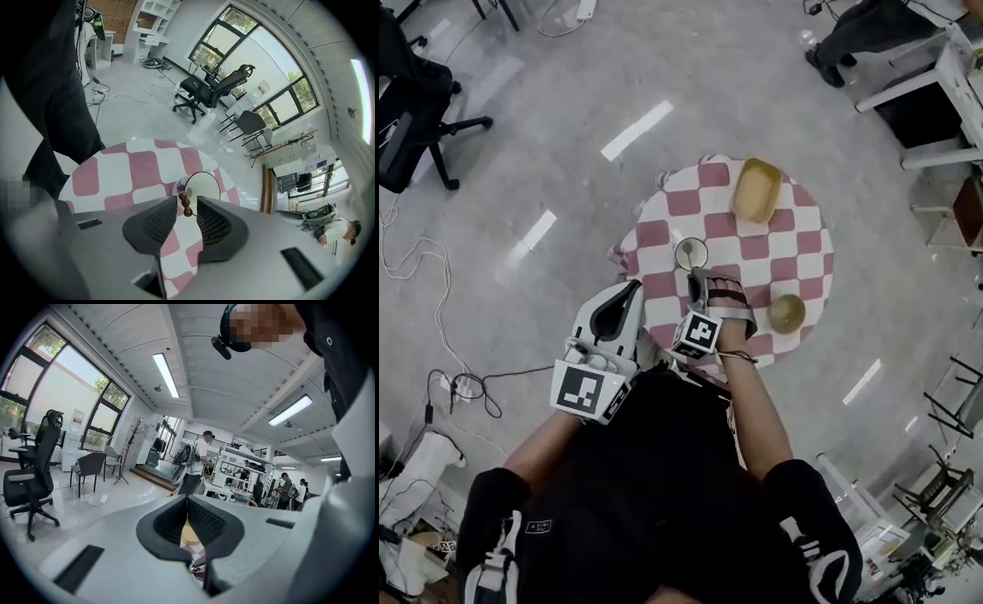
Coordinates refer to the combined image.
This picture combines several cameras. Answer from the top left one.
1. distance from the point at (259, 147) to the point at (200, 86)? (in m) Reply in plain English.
It comes to 2.553 metres.
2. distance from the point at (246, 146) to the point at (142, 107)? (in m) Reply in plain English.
It comes to 2.615 metres.
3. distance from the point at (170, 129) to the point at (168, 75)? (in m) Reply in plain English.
It comes to 1.572 metres.
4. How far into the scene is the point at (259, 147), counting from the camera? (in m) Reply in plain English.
I'd say 2.281 metres.
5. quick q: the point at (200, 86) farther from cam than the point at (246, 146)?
No.
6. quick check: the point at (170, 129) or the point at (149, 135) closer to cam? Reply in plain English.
Pretty sure it's the point at (149, 135).
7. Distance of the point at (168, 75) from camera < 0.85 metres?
No.
